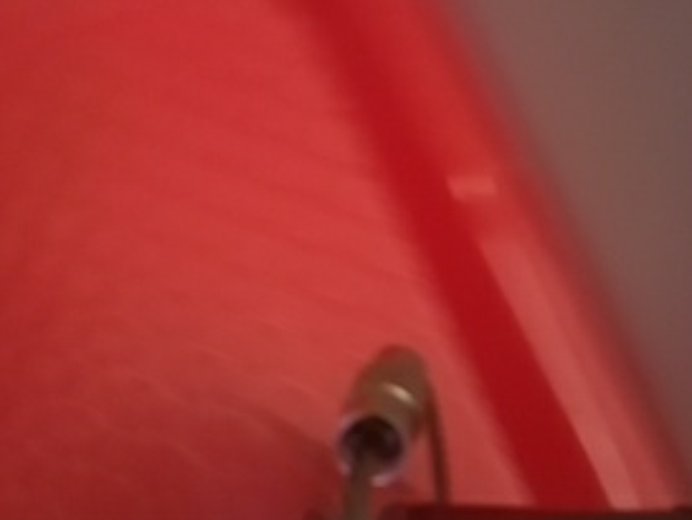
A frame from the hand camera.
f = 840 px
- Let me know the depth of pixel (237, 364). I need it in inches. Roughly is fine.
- 6 inches
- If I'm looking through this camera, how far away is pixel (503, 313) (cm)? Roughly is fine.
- 16 centimeters
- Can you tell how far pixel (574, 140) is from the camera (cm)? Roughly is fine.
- 18 centimeters
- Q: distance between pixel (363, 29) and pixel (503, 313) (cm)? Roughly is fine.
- 6 centimeters
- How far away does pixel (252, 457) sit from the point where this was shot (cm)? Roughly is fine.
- 16 centimeters
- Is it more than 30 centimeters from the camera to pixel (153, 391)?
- no
